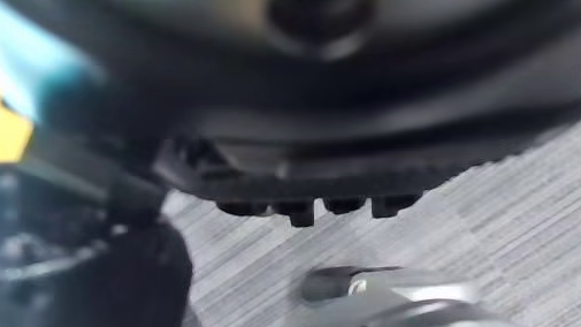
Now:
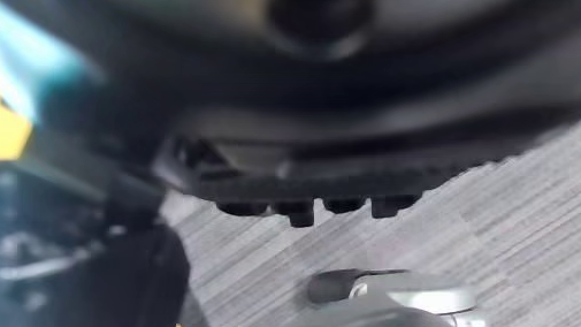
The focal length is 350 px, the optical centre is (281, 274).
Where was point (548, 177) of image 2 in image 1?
[544, 173]
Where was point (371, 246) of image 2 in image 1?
[365, 244]
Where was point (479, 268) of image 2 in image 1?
[475, 265]
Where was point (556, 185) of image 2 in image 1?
[552, 181]
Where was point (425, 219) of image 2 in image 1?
[420, 216]
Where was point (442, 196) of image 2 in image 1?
[439, 194]
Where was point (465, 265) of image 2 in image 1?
[461, 262]
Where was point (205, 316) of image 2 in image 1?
[196, 314]
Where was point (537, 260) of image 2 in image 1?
[533, 257]
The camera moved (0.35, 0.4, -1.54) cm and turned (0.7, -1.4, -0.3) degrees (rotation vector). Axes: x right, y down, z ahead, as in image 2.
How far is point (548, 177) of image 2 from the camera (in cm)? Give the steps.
In image 1: (544, 173)
Lens distortion: small
Without the rotation = (544, 173) rotated by (-0.7, 1.4, 0.3) degrees = (557, 177)
Shift in x = 557 − 548 = 9 px, too small to triangulate
Estimated depth ≈ 60.2 cm
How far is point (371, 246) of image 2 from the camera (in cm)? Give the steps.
In image 1: (365, 244)
Lens distortion: small
Without the rotation = (365, 244) rotated by (-0.7, 1.4, 0.3) degrees = (374, 249)
Shift in x = 374 − 371 = 3 px, too small to triangulate
Estimated depth ≈ 65.8 cm
